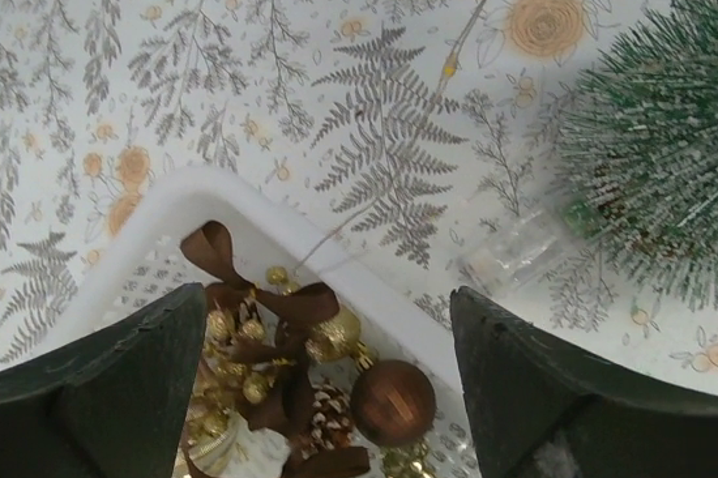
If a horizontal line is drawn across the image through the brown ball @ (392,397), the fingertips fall above it.
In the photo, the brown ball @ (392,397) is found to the right of the gripper.
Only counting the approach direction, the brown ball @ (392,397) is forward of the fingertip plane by 2.7 centimeters.
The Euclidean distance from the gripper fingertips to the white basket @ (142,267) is 15.3 centimeters.
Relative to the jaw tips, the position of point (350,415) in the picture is lower.
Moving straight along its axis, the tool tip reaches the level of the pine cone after 2.1 centimeters.
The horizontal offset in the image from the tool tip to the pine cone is 0.2 centimeters right.
